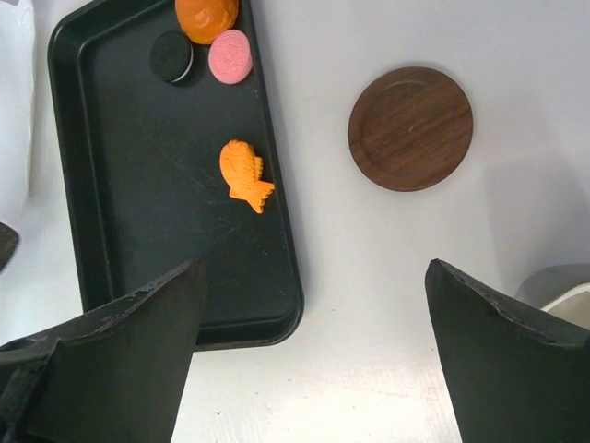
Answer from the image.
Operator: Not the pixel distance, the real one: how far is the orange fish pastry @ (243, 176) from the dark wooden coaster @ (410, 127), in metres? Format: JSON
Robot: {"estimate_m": 0.138}
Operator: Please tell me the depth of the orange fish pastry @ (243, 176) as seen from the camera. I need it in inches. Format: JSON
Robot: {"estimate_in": 13.0}
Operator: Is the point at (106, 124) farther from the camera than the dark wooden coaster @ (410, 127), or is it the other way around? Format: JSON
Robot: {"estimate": "point at (106, 124)"}
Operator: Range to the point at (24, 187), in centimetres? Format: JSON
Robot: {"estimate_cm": 45.8}
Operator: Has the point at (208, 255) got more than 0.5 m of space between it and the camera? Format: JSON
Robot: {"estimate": false}
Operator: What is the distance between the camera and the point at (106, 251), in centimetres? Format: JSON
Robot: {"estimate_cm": 42.3}
